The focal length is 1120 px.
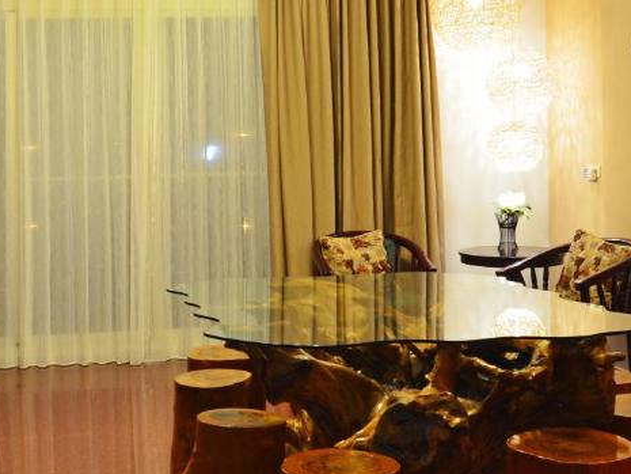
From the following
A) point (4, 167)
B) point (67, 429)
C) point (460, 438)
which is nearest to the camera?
point (460, 438)

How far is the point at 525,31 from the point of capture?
7.24 metres

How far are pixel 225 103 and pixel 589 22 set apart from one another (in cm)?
219

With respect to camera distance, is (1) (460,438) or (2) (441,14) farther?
(2) (441,14)

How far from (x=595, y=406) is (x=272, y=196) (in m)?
3.24

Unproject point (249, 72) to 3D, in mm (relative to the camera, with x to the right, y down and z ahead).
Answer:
(-401, -994, 6729)

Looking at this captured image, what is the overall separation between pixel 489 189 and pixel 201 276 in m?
1.94

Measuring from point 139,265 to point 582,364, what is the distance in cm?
346

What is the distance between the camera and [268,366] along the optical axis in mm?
3815

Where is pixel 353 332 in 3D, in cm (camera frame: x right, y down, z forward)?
(12, 31, 373)

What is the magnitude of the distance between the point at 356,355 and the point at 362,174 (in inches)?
110

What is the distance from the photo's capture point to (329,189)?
6776 mm

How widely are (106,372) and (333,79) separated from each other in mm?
2217

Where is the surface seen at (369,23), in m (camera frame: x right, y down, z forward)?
(0.33, -1.30, 6.83)

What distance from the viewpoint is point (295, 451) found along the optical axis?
4068 mm

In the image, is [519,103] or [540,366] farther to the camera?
[519,103]

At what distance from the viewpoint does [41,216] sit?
6.48 m

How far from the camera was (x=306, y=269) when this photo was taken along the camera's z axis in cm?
682

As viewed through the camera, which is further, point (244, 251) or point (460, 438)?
point (244, 251)

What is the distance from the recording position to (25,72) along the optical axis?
21.0ft

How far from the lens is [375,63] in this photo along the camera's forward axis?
268 inches

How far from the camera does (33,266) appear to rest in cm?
649

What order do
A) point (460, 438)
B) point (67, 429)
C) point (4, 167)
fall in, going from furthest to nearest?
point (4, 167)
point (67, 429)
point (460, 438)
